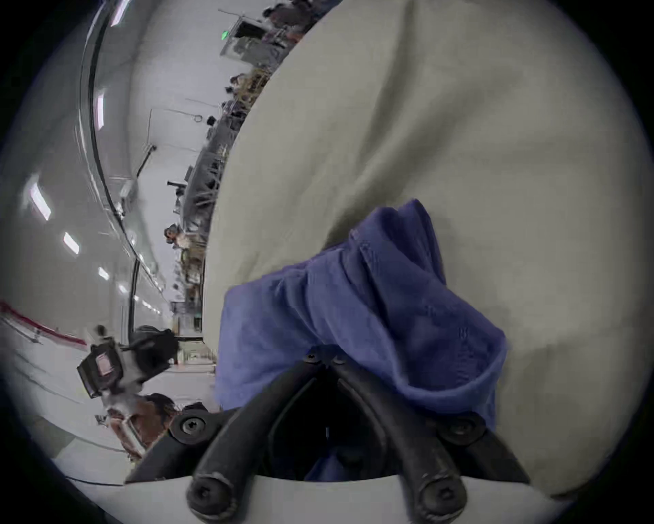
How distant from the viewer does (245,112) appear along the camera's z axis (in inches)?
141.34

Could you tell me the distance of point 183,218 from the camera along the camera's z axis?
1190 millimetres

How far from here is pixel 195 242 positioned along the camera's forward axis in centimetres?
238.4

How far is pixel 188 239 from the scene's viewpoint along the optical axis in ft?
7.408

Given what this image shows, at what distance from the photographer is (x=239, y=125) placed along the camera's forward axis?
379.7cm

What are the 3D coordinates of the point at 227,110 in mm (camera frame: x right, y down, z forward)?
(-2429, -3706, 3341)

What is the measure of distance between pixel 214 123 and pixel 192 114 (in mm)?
3144

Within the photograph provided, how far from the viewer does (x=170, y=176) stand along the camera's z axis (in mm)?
6845

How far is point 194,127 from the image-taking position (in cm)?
504.9

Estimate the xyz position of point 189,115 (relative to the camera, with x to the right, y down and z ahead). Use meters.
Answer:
(-5.046, -5.368, 4.522)

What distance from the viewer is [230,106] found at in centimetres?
317.3

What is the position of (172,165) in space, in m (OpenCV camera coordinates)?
(-7.149, -4.470, 6.300)

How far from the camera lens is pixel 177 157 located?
19.852ft
